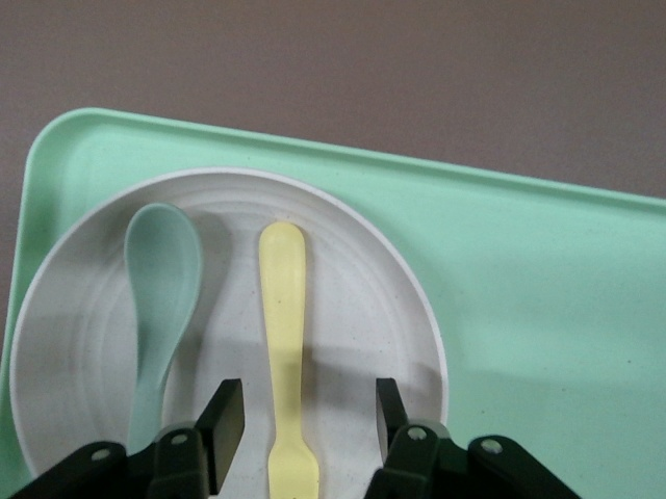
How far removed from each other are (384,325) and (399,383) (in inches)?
1.13

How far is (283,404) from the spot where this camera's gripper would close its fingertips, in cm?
3.6

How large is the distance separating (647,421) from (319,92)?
226mm

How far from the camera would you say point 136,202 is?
180mm

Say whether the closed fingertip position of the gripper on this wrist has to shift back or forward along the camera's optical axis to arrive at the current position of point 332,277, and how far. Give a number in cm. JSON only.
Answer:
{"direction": "forward", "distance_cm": 3.2}

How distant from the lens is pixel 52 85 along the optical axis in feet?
0.672

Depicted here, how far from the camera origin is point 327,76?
197 mm

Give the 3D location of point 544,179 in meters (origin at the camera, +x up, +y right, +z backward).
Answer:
(0.035, 0.101, -0.193)

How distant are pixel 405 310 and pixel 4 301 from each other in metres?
0.207

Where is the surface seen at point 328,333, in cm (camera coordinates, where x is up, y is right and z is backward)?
(-4.0, -0.4, -19.7)

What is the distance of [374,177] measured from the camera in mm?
196

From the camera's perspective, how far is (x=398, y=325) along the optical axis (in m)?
0.192

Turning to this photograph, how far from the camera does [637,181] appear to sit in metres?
0.191

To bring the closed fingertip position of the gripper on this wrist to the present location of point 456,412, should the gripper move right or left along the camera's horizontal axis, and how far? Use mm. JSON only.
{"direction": "right", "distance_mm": 71}

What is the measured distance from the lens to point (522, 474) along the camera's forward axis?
9.5cm

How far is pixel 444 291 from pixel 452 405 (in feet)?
0.188

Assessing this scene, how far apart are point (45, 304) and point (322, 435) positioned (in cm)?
14.4

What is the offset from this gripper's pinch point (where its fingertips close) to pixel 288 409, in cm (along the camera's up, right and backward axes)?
(-1.6, -1.2, -3.0)

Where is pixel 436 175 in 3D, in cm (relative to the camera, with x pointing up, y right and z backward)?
(3.6, 4.8, -19.2)

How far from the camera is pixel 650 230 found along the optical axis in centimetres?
18.9

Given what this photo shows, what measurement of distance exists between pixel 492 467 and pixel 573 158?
0.155m

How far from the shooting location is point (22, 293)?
197 mm
